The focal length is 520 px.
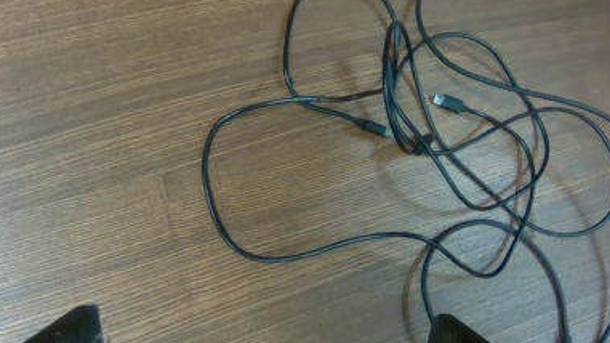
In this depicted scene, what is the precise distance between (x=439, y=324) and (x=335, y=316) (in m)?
0.282

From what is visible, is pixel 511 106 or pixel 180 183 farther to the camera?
pixel 511 106

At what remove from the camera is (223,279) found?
34.4cm

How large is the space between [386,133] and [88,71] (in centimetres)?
21.8

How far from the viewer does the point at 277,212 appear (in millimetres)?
363

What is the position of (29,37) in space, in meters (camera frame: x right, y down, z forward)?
(-0.178, -0.086, 0.321)

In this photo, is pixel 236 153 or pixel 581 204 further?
pixel 581 204

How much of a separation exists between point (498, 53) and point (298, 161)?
20.7 cm

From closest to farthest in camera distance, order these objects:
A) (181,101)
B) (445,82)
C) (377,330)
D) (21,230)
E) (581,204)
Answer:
1. (21,230)
2. (181,101)
3. (377,330)
4. (445,82)
5. (581,204)

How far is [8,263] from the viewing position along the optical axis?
301 millimetres

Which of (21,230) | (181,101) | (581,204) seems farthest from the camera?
(581,204)

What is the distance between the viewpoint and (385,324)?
0.379m

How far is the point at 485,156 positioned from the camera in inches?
16.87

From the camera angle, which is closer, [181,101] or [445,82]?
[181,101]

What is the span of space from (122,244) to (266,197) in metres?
0.100

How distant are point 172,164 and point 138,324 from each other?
0.104 metres

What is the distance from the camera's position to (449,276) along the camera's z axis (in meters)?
0.402

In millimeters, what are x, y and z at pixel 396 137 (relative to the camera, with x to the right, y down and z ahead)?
(69, -27, 402)

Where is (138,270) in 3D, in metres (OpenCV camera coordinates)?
(-0.106, 0.062, 0.326)

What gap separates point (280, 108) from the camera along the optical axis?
0.374 m

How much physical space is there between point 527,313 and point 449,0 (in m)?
0.260

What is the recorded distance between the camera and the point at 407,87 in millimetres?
413

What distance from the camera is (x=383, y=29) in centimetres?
41.3
